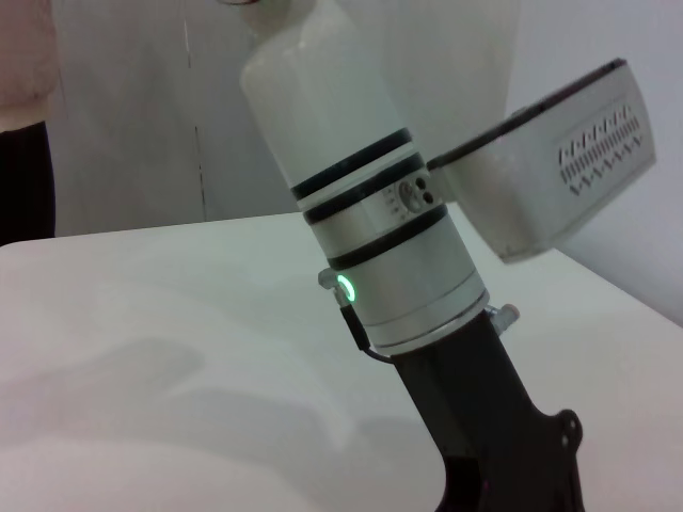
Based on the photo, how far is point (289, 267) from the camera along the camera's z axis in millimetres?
667

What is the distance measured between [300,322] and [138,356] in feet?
0.449

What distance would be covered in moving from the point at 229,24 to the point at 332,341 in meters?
1.038

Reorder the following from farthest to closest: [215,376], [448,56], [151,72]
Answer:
[151,72] → [448,56] → [215,376]

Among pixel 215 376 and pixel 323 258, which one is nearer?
pixel 215 376

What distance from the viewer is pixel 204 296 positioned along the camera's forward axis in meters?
0.607

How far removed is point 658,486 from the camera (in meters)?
0.404

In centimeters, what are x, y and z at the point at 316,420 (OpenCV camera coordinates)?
(-2.2, 11.3, 44.9)

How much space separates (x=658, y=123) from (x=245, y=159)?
3.408 feet

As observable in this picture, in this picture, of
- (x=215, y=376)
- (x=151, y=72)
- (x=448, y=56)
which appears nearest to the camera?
(x=215, y=376)

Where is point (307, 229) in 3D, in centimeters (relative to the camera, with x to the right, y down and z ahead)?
(-4.8, -3.3, 75.6)

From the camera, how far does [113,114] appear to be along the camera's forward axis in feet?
4.709

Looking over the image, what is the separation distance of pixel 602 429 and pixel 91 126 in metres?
1.306

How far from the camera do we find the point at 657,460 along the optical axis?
42.6 centimetres

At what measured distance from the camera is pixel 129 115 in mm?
1439

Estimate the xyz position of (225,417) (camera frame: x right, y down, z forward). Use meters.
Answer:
(-0.085, 0.111, 0.450)

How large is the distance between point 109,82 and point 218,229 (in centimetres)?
82.6

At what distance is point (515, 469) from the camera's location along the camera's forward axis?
0.273 metres

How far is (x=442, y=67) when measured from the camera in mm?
1034

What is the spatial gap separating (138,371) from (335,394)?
0.500 feet

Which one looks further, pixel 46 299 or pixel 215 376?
pixel 46 299

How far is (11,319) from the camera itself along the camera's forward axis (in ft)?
1.822
